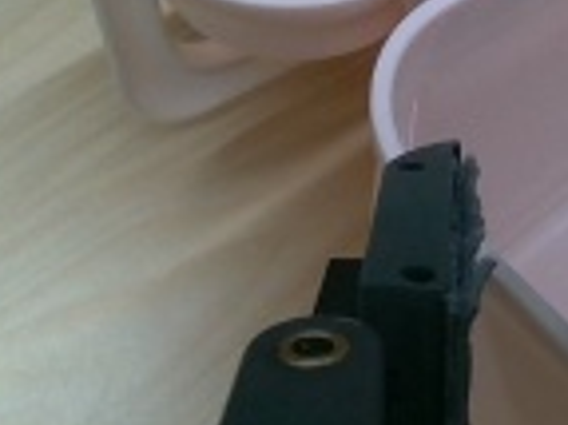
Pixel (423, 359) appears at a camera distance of 77 millimeters.
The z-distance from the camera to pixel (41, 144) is 272 millimeters.
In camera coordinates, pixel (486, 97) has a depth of 163 millimeters.
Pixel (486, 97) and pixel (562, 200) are 97 millimeters apart.
